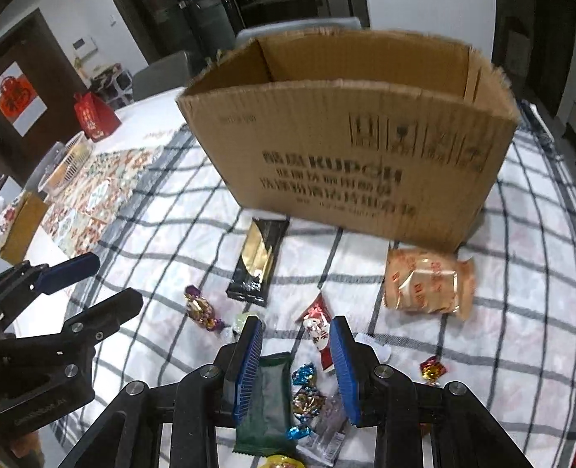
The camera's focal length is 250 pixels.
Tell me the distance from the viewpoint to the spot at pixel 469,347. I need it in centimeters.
about 15.5 cm
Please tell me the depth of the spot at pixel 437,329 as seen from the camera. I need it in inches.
about 6.8 in
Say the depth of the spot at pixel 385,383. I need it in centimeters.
about 6.7 cm
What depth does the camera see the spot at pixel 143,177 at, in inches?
about 16.1 in
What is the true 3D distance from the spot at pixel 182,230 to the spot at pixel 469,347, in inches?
about 13.1 in
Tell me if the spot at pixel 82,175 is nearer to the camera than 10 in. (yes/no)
no
